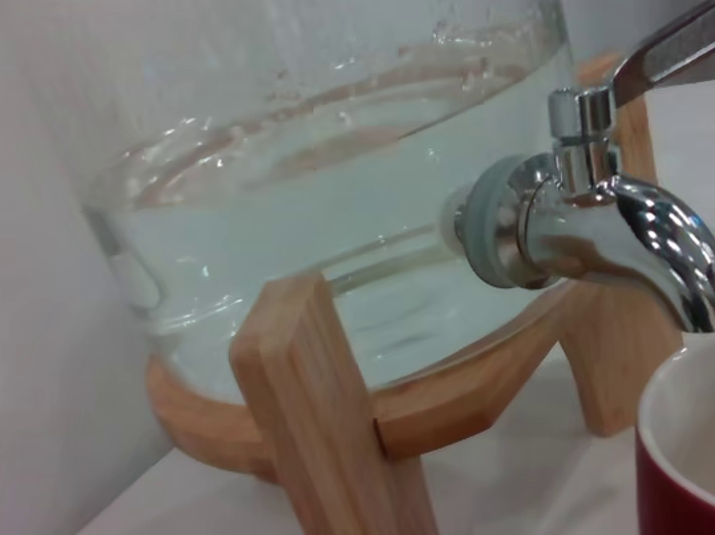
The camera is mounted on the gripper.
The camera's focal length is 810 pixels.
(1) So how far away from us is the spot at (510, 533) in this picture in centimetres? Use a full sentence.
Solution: In this image, the depth of the spot at (510, 533) is roughly 29.1 cm.
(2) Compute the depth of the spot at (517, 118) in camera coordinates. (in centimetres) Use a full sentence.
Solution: Relative to the camera, the spot at (517, 118) sits at a depth of 19.6 cm.
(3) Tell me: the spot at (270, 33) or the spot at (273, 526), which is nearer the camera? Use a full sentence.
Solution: Measured from the camera, the closer of the spot at (270, 33) and the spot at (273, 526) is the spot at (270, 33).
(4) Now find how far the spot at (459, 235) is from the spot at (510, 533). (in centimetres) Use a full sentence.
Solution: The distance separating the spot at (510, 533) and the spot at (459, 235) is roughly 14.2 cm.
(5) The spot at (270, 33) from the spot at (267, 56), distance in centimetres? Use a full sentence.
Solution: Measured in 3D, the distance from the spot at (270, 33) to the spot at (267, 56) is 0.5 cm.
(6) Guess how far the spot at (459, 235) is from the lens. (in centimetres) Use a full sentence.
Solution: Seen from the camera, the spot at (459, 235) lies at a depth of 19.9 cm.
